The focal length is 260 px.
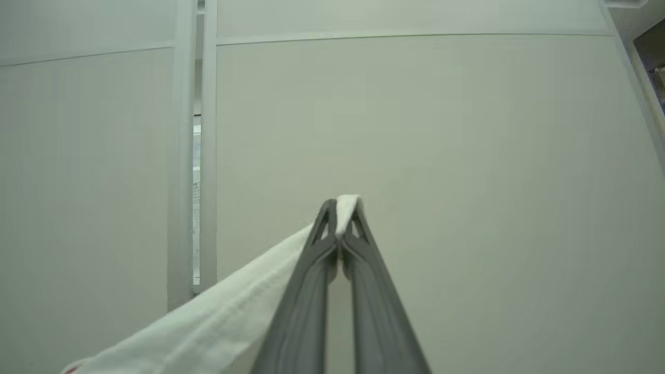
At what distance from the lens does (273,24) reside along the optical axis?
56.2cm

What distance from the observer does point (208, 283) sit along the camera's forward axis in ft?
1.556

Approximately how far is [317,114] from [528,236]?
472 mm

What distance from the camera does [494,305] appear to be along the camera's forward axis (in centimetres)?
45.6

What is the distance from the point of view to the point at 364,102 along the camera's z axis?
530 mm

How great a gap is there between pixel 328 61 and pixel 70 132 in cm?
57.2

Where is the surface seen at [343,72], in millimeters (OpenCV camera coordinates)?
(24, -240, 540)

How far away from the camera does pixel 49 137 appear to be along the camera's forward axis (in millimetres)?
523

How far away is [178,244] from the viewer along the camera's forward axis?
485 millimetres

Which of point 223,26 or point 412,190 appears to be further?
point 223,26

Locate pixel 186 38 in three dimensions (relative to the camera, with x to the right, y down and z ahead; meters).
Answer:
(-0.320, -0.325, 0.551)

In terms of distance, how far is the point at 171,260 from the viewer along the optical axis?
0.478 m

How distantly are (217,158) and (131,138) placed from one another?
0.614 ft

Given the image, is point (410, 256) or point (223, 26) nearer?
point (410, 256)

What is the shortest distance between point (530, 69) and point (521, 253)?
0.382 metres

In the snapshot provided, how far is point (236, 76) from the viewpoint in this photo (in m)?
0.546

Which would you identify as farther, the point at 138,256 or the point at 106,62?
the point at 106,62
